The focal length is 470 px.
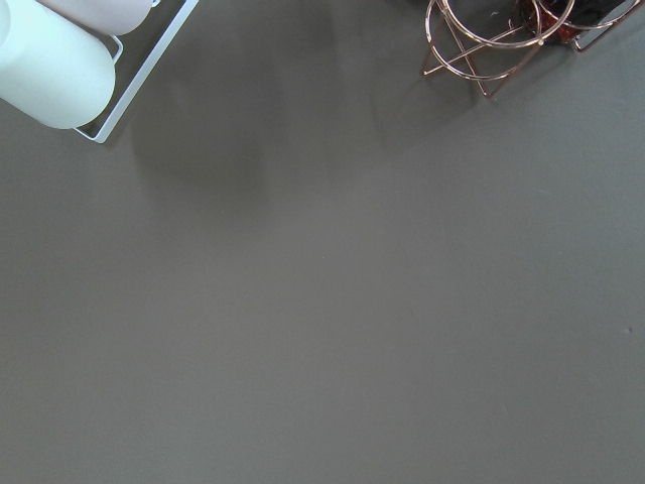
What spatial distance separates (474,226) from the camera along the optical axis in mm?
408

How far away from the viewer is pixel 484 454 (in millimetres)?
403

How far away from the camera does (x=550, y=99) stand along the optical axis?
1.333 feet

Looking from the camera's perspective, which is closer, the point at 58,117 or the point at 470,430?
the point at 58,117

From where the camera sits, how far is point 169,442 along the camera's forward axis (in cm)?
41.9

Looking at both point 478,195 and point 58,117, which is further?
point 478,195

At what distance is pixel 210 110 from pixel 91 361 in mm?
252

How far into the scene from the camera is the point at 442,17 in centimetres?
41.0

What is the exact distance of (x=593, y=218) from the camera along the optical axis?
1.319 ft

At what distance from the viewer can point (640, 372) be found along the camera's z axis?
0.397m

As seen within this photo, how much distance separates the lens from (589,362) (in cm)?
40.0

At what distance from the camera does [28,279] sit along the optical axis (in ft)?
1.413

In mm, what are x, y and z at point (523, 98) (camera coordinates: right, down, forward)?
(175, -127, 408)

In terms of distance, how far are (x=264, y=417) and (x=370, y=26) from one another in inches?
14.16

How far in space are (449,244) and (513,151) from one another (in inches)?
3.84

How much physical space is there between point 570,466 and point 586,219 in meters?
0.212

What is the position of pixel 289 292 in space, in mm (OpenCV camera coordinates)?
(-30, 43, 417)

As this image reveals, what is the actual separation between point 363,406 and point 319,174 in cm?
20.8

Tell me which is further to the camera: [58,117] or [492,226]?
[492,226]

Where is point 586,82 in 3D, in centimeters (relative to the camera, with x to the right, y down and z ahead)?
(22.8, -14.1, 40.5)

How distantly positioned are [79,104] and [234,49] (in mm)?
155
